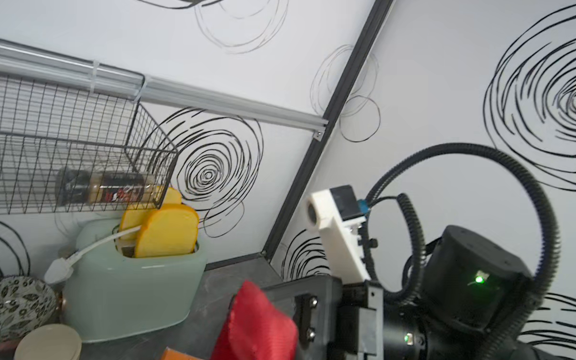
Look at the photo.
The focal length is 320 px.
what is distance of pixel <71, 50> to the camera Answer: Close to 42.4cm.
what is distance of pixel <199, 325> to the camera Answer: Close to 68.9cm.
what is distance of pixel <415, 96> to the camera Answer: Close to 74.3cm.
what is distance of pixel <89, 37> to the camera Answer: Close to 43.0cm.
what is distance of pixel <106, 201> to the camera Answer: Close to 37.8cm.
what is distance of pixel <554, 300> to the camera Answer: Close to 59.5cm.
